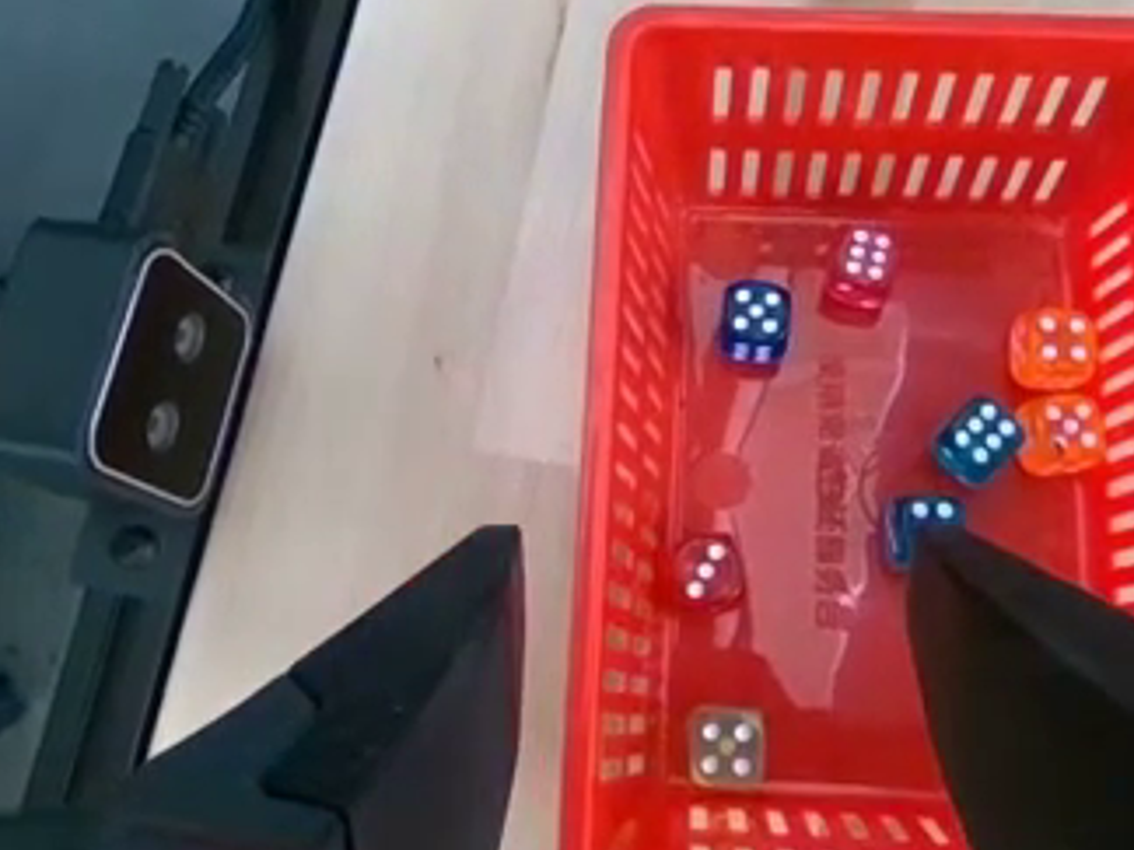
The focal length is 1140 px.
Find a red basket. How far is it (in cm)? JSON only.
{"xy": [1034, 138], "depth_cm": 22.9}
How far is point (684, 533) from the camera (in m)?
0.235
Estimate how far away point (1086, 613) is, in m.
0.083
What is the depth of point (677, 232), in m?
0.252
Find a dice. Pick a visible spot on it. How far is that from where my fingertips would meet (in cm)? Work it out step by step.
Where the fingertips would meet: at (736, 562), depth ~ 10.9 cm
Dice: at (978, 438), depth ~ 22.6 cm
Ahead = object depth - fingertip depth = 22.6 - 10.9 = 11.7 cm
Right of the fingertips ~ 5.9 cm
Down from the fingertips ~ -0.5 cm
Distance = sqrt(ahead**2 + right**2 + down**2) = sqrt(11.7**2 + 5.9**2 + (-0.5)**2) = 13.1 cm
